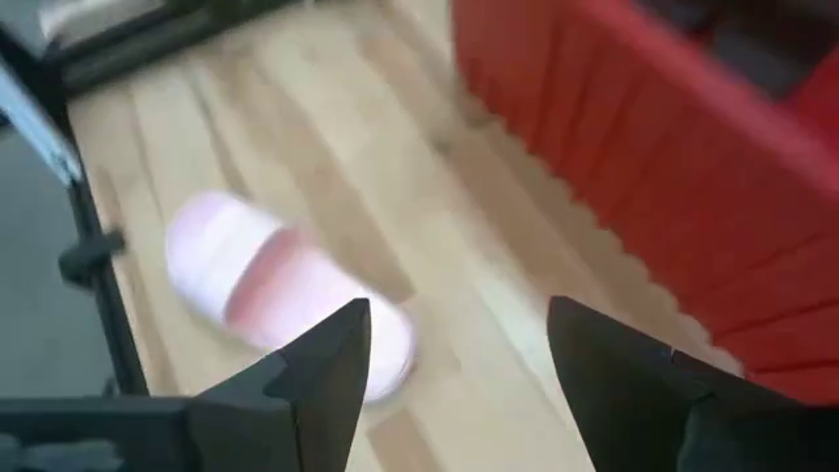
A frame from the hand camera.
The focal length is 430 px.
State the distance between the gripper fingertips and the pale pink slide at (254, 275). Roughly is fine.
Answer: 28 centimetres
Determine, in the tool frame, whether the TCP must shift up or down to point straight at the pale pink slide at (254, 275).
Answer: down
